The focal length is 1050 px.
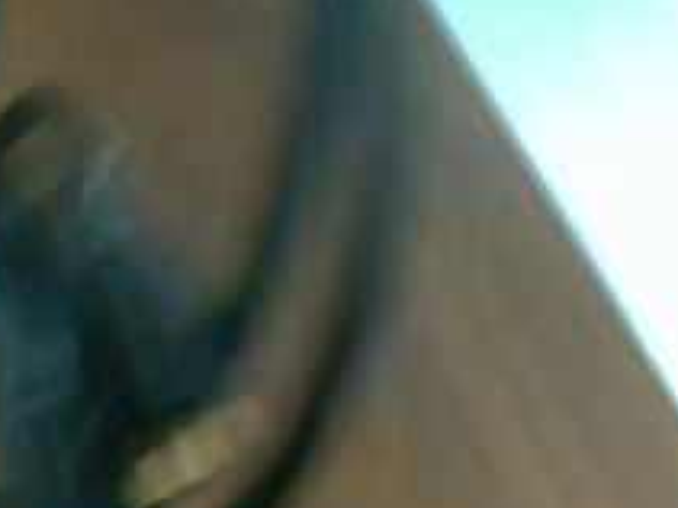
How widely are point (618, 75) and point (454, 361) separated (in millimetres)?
212

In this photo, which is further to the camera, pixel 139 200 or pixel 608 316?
pixel 608 316

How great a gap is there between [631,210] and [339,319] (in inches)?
8.30

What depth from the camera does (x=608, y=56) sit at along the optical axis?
0.70 meters

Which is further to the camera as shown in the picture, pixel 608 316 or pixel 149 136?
pixel 608 316

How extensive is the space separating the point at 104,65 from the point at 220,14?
10.7 cm

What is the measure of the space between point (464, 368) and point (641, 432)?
4.42 inches

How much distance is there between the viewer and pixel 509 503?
580 millimetres

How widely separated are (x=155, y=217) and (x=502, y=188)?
0.25 m

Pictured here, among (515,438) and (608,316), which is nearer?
(515,438)

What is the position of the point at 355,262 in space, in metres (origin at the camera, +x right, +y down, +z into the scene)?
(0.007, 0.005, 0.629)

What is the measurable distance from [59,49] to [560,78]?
0.33m

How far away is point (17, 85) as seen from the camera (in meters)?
0.59

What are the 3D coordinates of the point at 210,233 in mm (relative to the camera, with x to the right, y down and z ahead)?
(-74, -12, 592)

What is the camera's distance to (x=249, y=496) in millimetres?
510

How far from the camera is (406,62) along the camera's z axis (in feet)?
2.48

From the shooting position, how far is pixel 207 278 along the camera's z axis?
0.57m

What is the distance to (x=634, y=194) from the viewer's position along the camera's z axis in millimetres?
693

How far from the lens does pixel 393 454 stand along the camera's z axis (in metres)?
0.56

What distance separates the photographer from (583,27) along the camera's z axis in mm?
708

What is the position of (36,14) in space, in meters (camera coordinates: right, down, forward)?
(-0.186, -0.150, 0.626)
